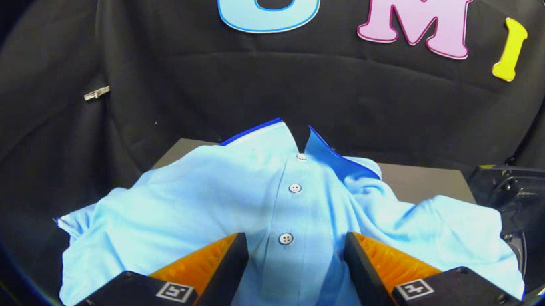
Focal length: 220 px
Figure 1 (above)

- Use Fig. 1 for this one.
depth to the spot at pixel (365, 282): 8.4 centimeters.
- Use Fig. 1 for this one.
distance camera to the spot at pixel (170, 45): 60.1 centimeters.
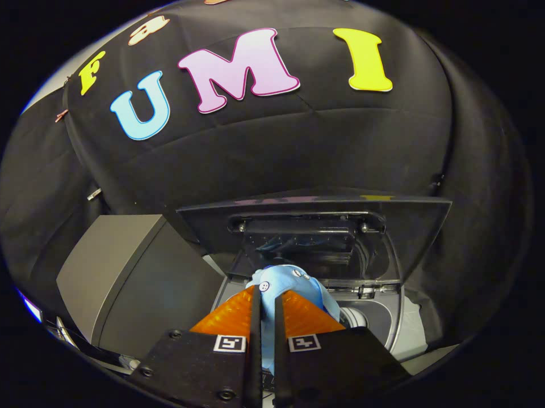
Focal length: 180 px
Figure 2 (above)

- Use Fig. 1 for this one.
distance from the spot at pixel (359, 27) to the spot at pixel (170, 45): 62.9 centimeters.
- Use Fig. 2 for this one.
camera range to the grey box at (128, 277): 18.2 centimeters.
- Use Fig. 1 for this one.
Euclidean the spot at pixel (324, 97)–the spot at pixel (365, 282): 65.3 centimeters.
